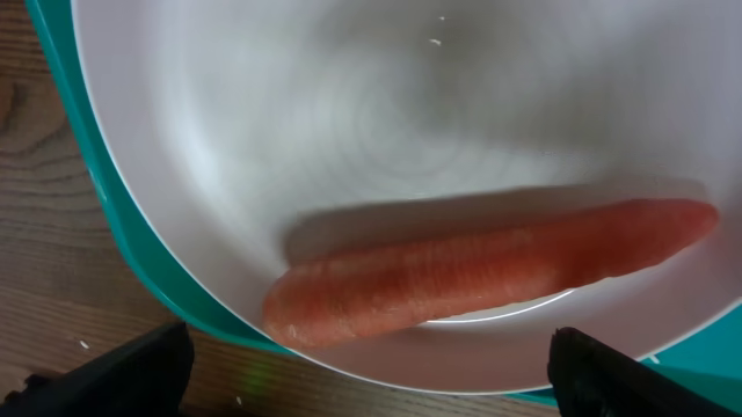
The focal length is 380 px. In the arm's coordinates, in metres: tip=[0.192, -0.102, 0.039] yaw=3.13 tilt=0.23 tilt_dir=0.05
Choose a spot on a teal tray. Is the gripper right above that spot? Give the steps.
Teal tray: at (702, 363)
Where the gripper would land: (381, 301)
Gap right in the image ≈ 0.105 m
Gap up in the image ≈ -0.030 m
Image right, in the arm's axes = (cos(yaw), sin(yaw)) = (cos(3.13), sin(3.13)) = (-1.000, 0.012)
Image up, in the arm's axes = (-sin(yaw), cos(yaw)) = (-0.012, -1.000)
Move = gap right × image right + gap up × image up = 0.105 × (-1.000, 0.012) + (-0.030) × (-0.012, -1.000) = (-0.105, 0.031) m
Target = tip + move = (0.192, -0.102) + (-0.105, 0.031) = (0.087, -0.071) m
Distance to move = √((-0.105)² + 0.031²) = 0.109 m
Lined up (within 0.02 m)? 0.109 ≥ 0.02, so no
